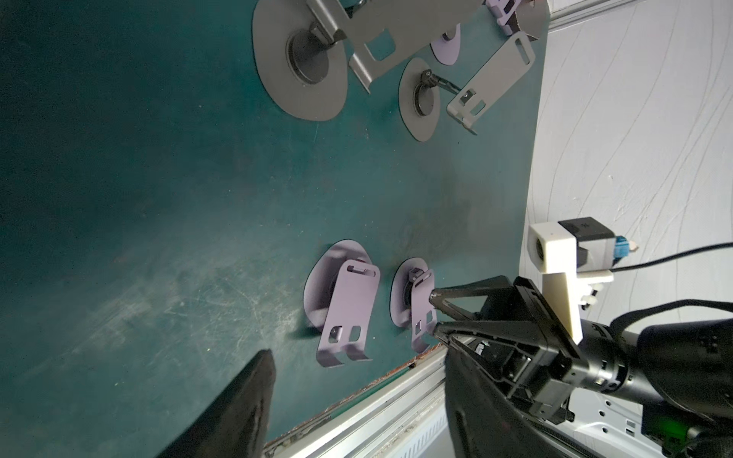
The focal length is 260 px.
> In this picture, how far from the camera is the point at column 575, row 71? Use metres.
0.645 m
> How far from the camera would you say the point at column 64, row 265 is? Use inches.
4.8 in
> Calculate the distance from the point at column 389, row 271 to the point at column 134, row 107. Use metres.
0.247 m
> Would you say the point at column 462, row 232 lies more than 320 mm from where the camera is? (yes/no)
yes
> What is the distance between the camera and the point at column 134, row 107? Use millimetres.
134 mm
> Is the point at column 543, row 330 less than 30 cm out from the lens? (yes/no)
yes
